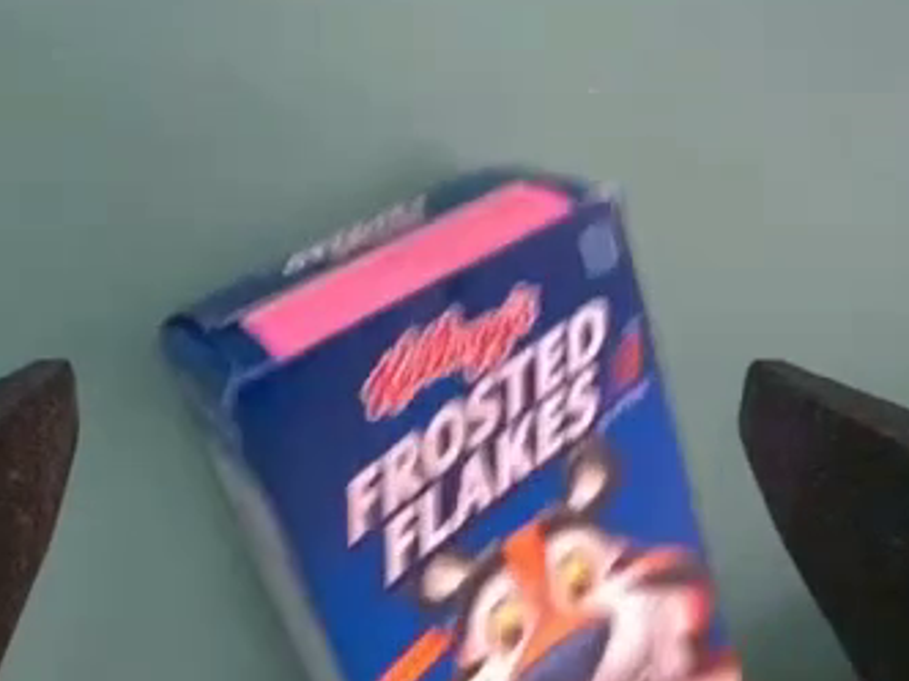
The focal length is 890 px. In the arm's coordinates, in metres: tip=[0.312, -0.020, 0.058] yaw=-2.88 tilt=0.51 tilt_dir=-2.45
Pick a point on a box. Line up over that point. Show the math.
Box: pixel (477, 458)
Where the gripper would land: (351, 366)
Error right in the picture ≈ 0.022 m
Error up in the picture ≈ -0.017 m
Picture right, in the arm's axes = (cos(yaw), sin(yaw)) = (cos(-2.88), sin(-2.88)) = (-0.966, -0.259)
Picture up, in the arm's axes = (-sin(yaw), cos(yaw)) = (0.259, -0.966)
Move = error right × picture right + error up × picture up = 0.022 × (-0.966, -0.259) + (-0.017) × (0.259, -0.966) = (-0.026, 0.011) m
Target = tip + move = (0.312, -0.020) + (-0.026, 0.011) = (0.286, -0.009) m
Distance to move = √((-0.026)² + 0.011²) = 0.028 m
Lined up to begin with (within 0.02 m)? 0.028 ≥ 0.02, so no
